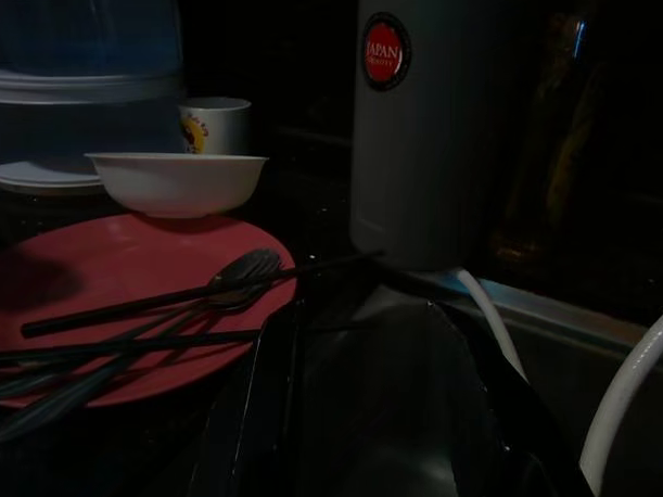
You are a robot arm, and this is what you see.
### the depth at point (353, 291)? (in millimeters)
349 mm

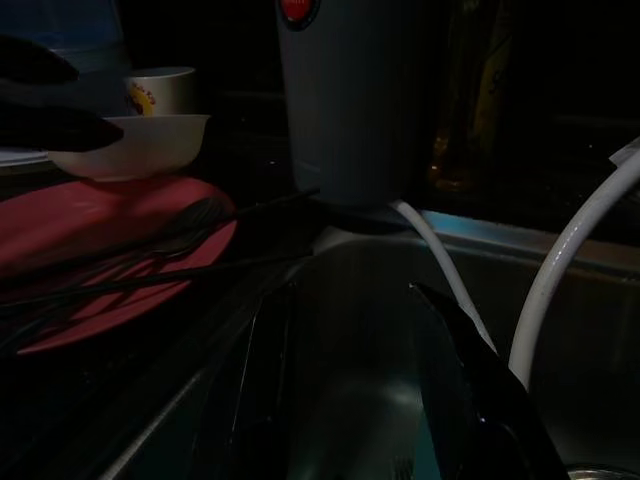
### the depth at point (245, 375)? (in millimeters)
74 mm

